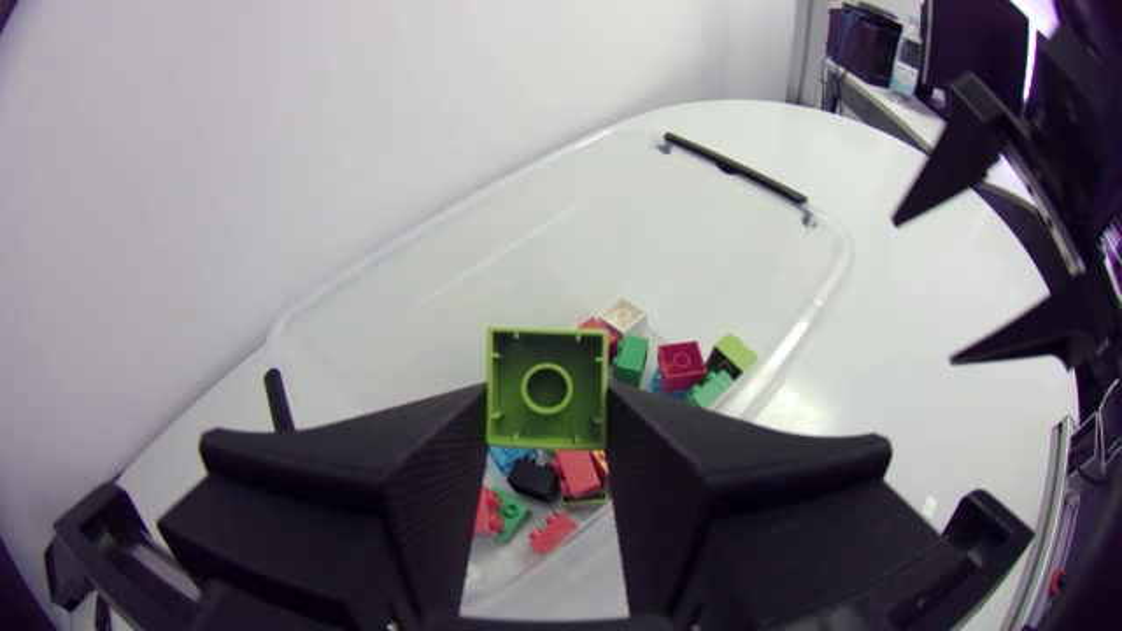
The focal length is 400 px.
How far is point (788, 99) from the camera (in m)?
0.70
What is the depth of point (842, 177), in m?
0.48
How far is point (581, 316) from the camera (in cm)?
34.1
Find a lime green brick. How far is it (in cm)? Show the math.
Pixel: (547, 386)
Edge pixels: (544, 447), (547, 330)
Span in pixels = √((547 − 544)² + (447 − 330)²) = 117 px
Actual span ≈ 3.1 cm
Depth = focal length × actual span / span in pixels = 400 × 3.1 / 117 = 10.6 cm
